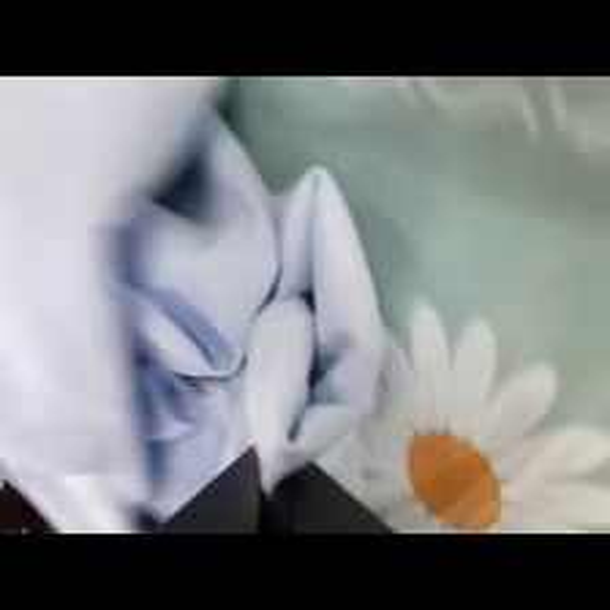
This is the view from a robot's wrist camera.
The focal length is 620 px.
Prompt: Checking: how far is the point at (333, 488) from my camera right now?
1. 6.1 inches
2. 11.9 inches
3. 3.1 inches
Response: 1

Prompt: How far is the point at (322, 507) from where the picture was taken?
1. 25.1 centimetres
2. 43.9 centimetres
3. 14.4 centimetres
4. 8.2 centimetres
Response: 3

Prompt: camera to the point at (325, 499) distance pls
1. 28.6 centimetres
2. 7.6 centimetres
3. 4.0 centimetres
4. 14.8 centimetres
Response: 4

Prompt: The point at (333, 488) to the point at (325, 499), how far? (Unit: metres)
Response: 0.007 metres

